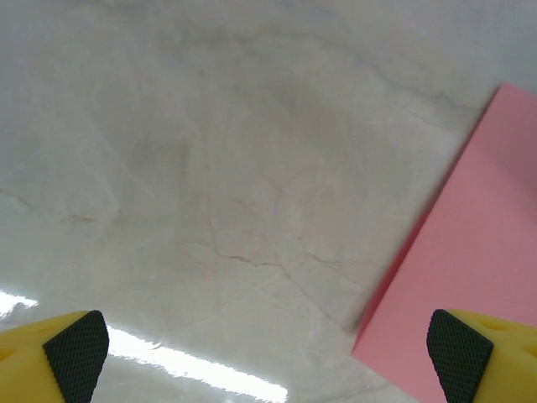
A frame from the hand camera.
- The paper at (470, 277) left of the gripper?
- Nope.
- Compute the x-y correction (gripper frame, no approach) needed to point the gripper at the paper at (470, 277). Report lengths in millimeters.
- 136 millimeters right, 67 millimeters down.
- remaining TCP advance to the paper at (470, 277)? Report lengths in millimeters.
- 104 millimeters.
